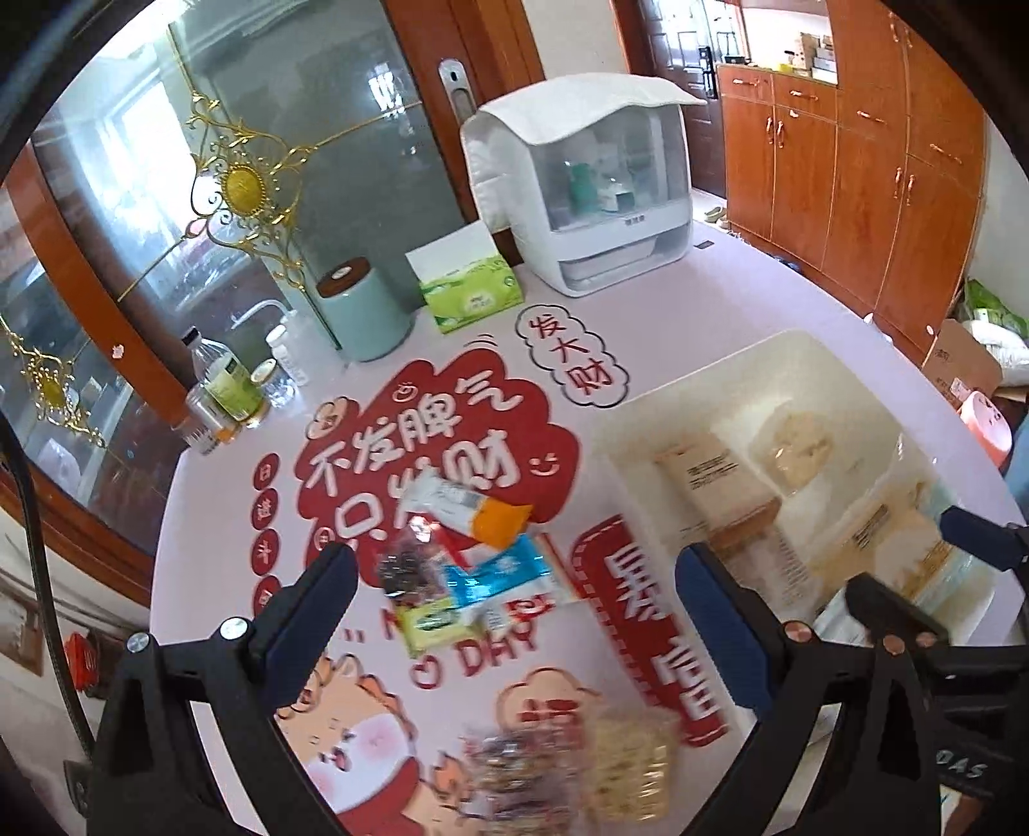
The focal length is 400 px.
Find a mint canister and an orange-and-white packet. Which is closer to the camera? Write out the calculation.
Mint canister: pixel (363, 308), depth ≈ 50.1 cm
Orange-and-white packet: pixel (476, 507), depth ≈ 34.7 cm
Depths: 34.7 < 50.1
Closer: orange-and-white packet
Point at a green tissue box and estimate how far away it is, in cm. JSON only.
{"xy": [465, 289], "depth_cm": 51.5}
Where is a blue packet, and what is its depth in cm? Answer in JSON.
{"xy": [507, 572], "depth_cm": 28.5}
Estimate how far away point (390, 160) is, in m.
0.468
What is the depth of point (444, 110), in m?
0.428
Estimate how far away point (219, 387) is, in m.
0.488
